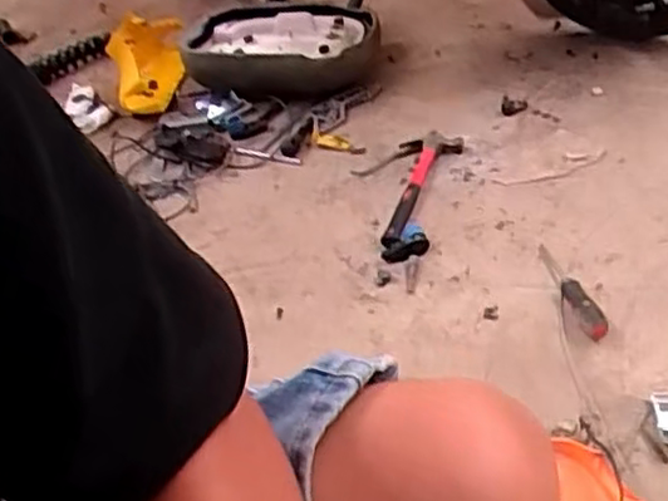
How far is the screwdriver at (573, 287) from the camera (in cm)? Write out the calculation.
Edges: (539, 246), (604, 337)
Real size across the view ~ 14.5 cm
Apparent size = sqrt((604 - 539)**2 + (337 - 246)**2) = 112 px
Focal length ~ 820 px
Distance from the camera = focal length * real size / apparent size = 820 * 14.5 / 112 = 106.2 cm
